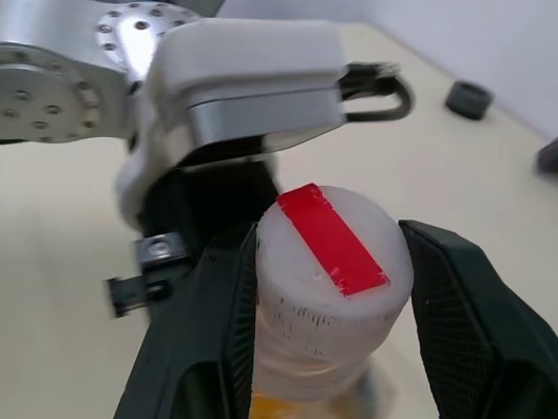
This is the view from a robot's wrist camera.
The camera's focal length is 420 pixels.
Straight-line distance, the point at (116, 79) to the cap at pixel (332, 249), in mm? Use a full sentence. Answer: Going straight from the point at (116, 79) to the cap at pixel (332, 249) covers 139 mm.
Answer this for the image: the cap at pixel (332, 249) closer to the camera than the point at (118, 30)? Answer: Yep
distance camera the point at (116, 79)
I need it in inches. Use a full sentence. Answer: The camera sees the point at (116, 79) at a depth of 7.1 in.
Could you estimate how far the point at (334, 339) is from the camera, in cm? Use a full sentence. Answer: In this image, the depth of the point at (334, 339) is roughly 9.1 cm.
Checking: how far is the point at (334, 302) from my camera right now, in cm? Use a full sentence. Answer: The point at (334, 302) sits 8.1 cm from the camera.
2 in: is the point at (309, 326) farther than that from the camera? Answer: Yep
